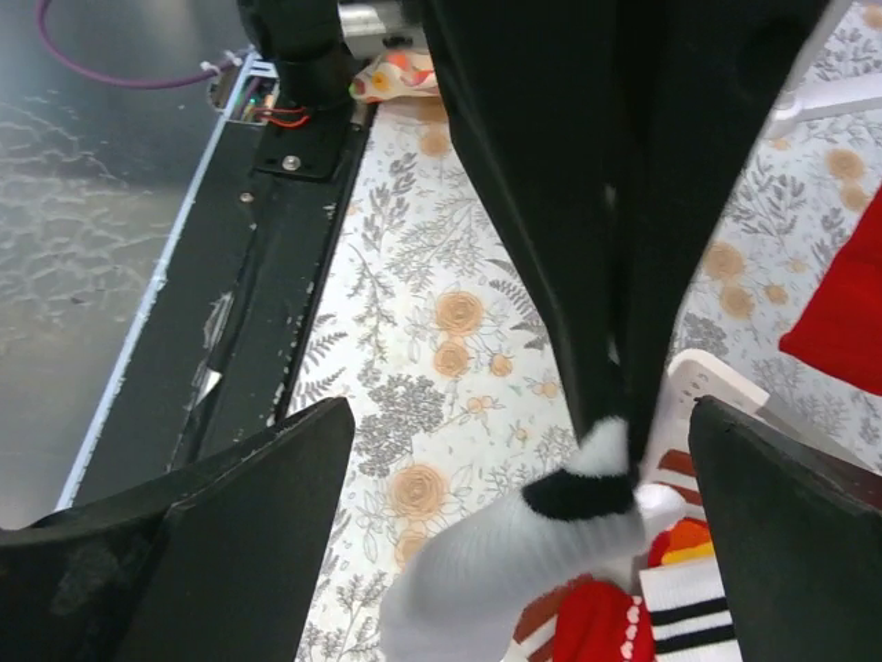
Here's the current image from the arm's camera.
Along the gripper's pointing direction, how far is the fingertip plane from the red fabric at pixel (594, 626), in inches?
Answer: 0.8
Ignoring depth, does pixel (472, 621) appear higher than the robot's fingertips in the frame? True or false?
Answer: false
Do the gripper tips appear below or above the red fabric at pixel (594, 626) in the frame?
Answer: above
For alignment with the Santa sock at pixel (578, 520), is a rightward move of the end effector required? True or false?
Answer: true
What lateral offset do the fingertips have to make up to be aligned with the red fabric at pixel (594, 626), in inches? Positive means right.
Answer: +1.9
